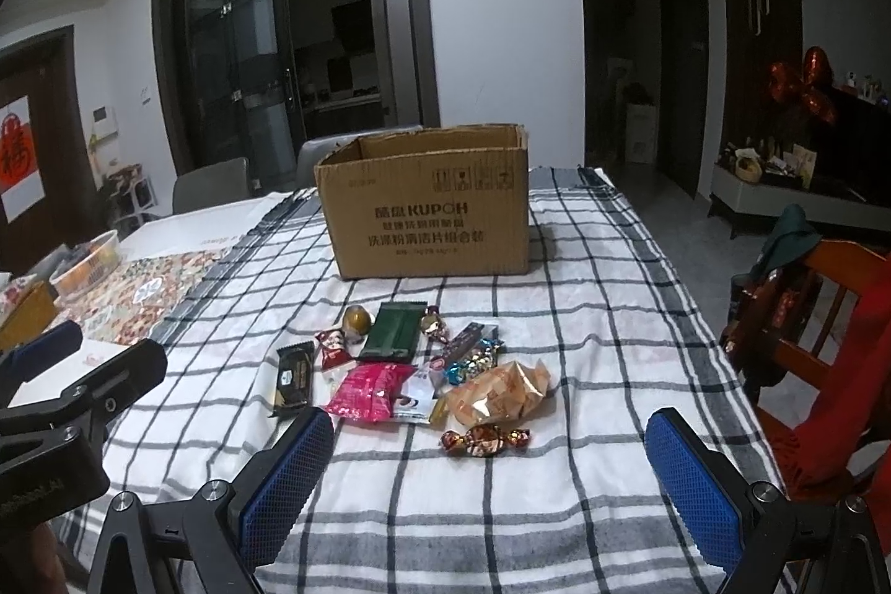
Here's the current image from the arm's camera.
1. To keep the black bar from colliding with the wrapped candy at (484,440), which sideways direction in the image should it not be moved, right or left?
Right
2. Left or right: which direction should I push the black bar to close its gap with the photo's centre line?
Right
